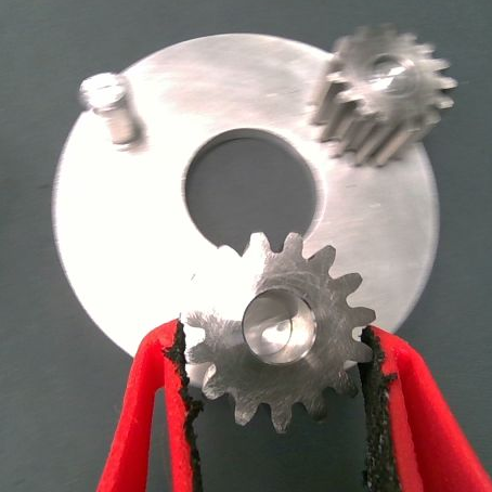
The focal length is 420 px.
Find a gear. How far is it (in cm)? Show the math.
Location: (275, 319)
Edges: (247, 247), (311, 415)
Apparent size = √((311 - 247)² + (415 - 247)²) = 180 px
Actual size ≈ 3.6 cm
Distance from the camera = focal length × actual size / apparent size = 420 × 3.6 / 180 = 8.4 cm
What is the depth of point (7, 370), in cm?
13.4
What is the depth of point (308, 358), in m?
0.08
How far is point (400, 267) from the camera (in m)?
0.15
